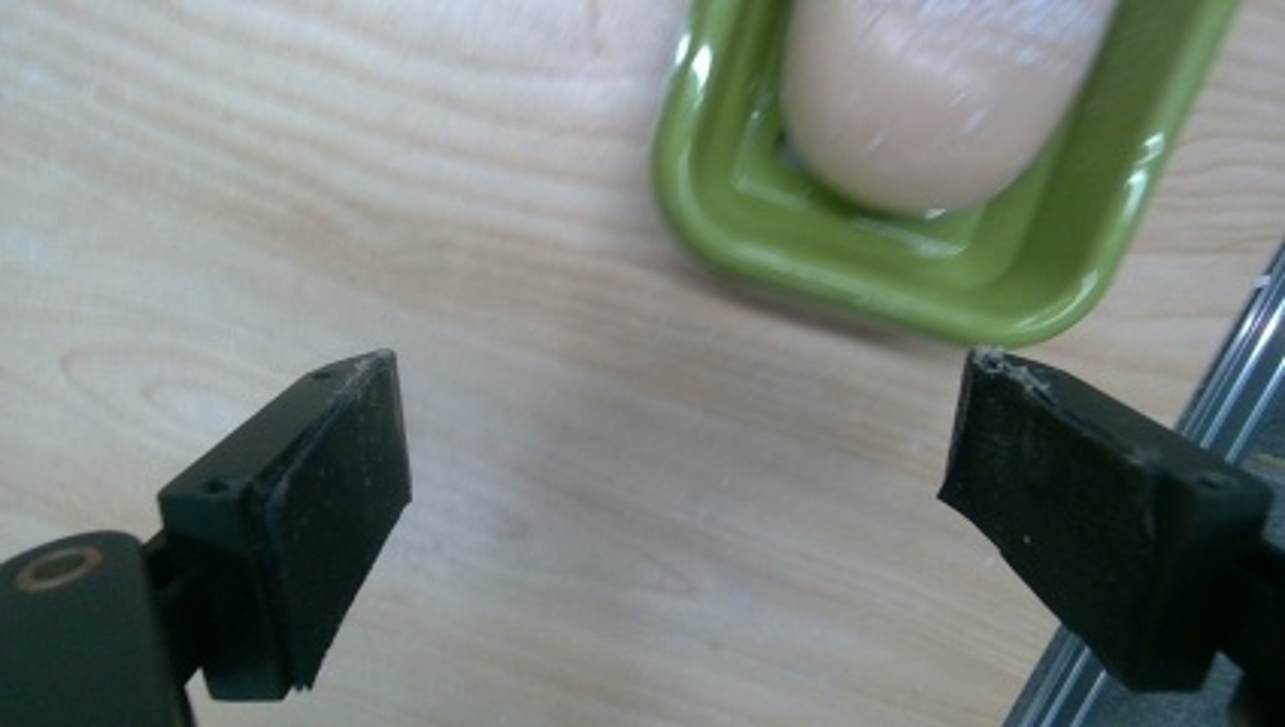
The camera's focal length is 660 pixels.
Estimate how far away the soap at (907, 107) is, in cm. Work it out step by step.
True size ≈ 5.2 cm
Edges: (783, 107), (1068, 107)
Size in pixels = 1068 − 783 = 285 px
Distance = focal length × true size / size in pixels = 660 × 5.2 / 285 = 12.0 cm
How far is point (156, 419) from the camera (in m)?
0.17
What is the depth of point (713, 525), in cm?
17.7
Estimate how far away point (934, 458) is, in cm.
17.3
